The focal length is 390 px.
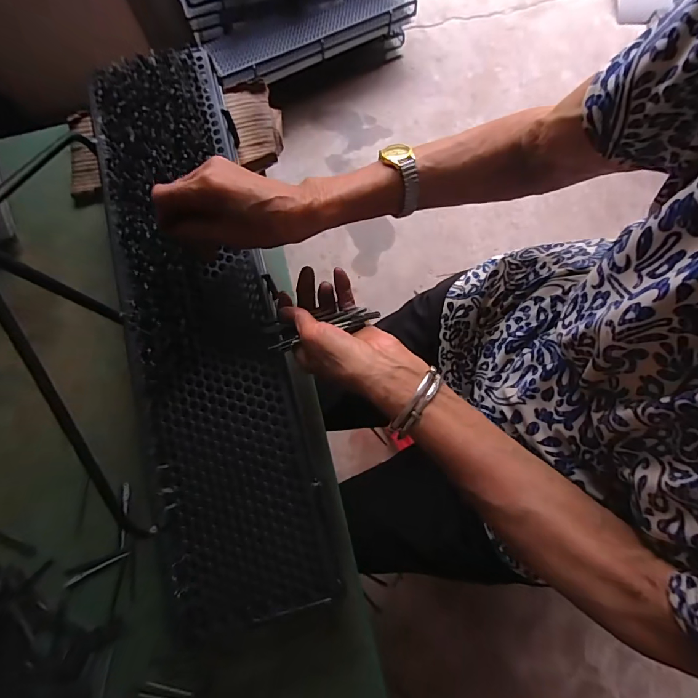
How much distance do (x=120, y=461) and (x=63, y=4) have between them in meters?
1.391

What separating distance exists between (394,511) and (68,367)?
439 millimetres

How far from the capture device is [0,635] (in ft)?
1.233

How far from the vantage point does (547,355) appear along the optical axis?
35.2 centimetres

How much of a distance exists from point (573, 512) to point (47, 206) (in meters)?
0.659

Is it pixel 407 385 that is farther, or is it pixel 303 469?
pixel 303 469

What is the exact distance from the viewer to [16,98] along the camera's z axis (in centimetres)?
117.8

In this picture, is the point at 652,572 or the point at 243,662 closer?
the point at 652,572

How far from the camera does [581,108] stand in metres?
0.276

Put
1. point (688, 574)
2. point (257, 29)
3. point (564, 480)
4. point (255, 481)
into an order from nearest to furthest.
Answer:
point (688, 574), point (564, 480), point (255, 481), point (257, 29)

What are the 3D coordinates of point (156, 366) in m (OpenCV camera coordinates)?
(-0.176, 0.016, 0.360)

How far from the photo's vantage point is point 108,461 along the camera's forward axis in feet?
1.391

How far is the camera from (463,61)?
1308 millimetres

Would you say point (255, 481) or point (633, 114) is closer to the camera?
point (633, 114)

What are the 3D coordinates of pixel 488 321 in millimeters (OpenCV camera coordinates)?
(157, -31, 444)

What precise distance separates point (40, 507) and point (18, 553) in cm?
4.5

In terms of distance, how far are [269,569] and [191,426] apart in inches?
5.53

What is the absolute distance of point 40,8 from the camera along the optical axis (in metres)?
1.080

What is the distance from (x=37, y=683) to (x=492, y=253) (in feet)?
3.989

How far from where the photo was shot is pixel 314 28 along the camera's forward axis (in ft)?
3.588

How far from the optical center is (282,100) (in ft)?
3.980

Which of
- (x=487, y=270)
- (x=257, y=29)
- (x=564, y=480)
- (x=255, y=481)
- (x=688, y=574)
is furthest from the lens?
(x=257, y=29)

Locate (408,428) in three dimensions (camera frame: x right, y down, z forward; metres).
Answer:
(0.044, 0.059, 0.291)
